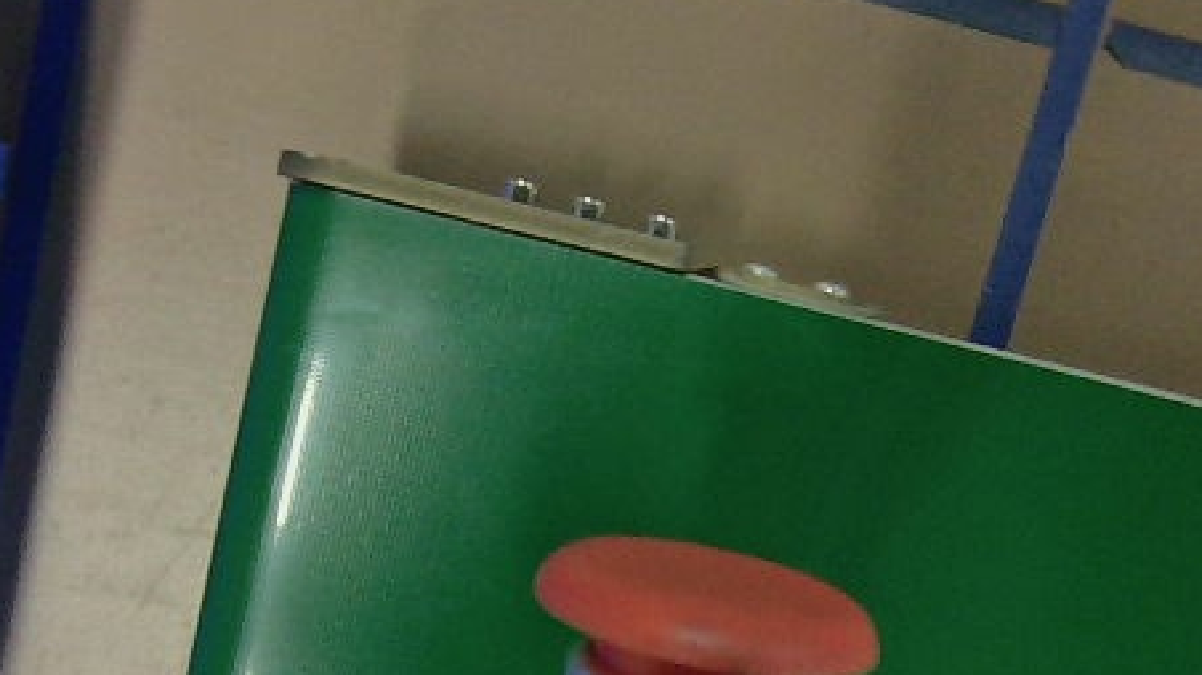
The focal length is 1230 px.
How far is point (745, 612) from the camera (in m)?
0.155
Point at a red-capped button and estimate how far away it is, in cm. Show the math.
Pixel: (692, 625)
Edges: (537, 589), (871, 666)
Size in pixels = √((871 − 537)² + (666 − 589)²) = 343 px
Real size ≈ 4.5 cm
Depth = focal length × real size ÷ size in pixels = 1230 × 4.5 ÷ 343 = 16.1 cm
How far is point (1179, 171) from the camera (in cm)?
30.1
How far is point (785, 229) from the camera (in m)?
0.303
